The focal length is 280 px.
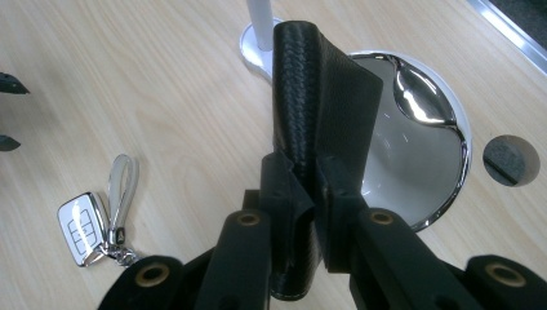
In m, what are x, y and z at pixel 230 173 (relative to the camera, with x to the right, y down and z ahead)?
(-0.041, 0.018, 0.276)

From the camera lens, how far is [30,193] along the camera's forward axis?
297mm

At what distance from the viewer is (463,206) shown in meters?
0.258

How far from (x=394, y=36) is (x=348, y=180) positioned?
25.2cm

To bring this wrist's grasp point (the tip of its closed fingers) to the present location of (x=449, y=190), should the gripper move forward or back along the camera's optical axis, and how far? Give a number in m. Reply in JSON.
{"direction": "forward", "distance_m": 0.056}

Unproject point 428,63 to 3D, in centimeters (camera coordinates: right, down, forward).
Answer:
(15.4, -9.0, 27.4)

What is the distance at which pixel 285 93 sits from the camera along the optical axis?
110 millimetres

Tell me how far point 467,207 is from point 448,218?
2.1 cm

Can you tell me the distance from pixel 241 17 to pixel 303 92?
0.243 m

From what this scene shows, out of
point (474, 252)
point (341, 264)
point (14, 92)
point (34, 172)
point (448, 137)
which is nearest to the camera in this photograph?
point (341, 264)

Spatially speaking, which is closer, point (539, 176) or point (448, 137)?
point (448, 137)

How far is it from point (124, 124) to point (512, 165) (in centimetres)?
39.4

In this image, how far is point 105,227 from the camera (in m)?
0.272

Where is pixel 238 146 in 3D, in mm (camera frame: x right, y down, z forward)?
(-34, -9, 280)

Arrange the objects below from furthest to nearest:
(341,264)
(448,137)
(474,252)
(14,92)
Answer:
(14,92) → (474,252) → (448,137) → (341,264)

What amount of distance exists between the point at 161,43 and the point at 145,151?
0.126 m

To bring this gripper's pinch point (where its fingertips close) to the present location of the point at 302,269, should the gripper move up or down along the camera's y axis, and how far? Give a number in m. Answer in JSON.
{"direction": "down", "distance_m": 0.035}

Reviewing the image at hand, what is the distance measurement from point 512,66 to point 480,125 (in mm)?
67

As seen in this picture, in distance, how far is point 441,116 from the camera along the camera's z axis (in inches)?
6.31

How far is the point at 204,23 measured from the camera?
12.33 inches

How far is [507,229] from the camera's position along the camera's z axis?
0.825 feet

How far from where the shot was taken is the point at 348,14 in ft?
0.954

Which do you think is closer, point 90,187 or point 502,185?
point 502,185

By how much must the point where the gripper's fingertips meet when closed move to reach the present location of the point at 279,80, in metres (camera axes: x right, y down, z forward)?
(-0.006, -0.038, 0.000)

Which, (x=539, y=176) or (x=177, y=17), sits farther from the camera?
(x=177, y=17)

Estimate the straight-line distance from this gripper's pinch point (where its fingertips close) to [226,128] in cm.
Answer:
18.5

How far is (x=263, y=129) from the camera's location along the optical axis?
0.279m
